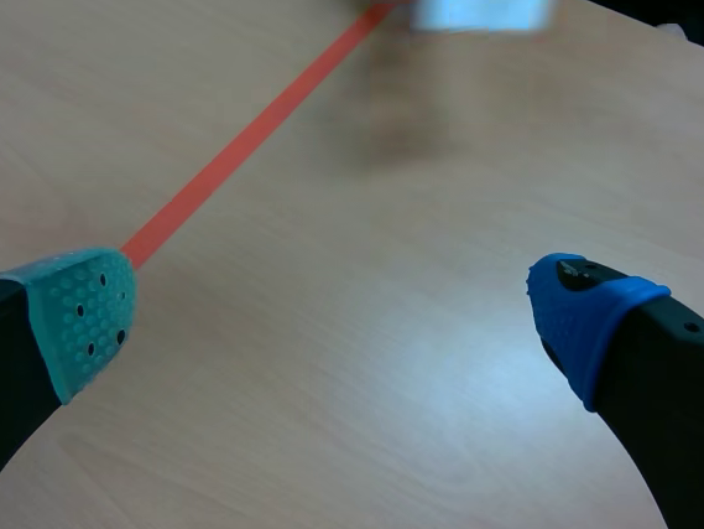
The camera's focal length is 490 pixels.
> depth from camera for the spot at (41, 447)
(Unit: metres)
Estimated at 0.267 m.
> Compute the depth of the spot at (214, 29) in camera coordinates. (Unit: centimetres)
The depth is 45.5 cm.
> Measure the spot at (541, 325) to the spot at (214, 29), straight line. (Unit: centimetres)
45.3 cm
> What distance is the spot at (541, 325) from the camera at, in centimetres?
Close to 10.6 cm.
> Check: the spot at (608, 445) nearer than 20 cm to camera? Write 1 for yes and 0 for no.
0
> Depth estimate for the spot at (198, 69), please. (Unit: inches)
I'd estimate 16.7 in.
